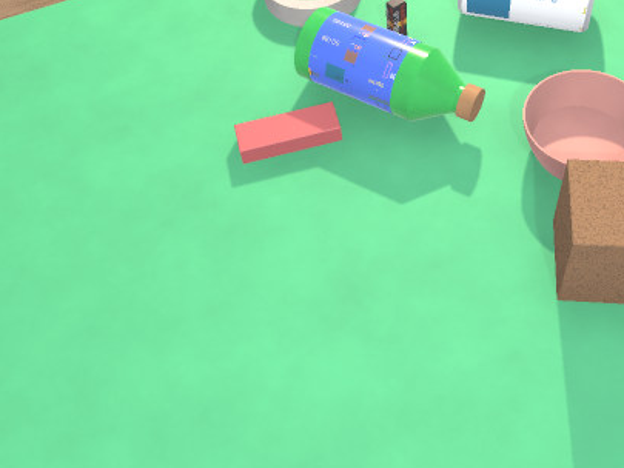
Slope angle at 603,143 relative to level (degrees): 0
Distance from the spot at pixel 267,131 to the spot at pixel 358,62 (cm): 9.8
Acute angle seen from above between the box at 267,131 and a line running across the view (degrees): 12
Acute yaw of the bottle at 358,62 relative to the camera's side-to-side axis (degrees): 32
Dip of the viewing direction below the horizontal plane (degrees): 59
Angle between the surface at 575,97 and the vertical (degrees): 23
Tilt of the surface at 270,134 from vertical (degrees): 89
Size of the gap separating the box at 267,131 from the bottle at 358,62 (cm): 1.1
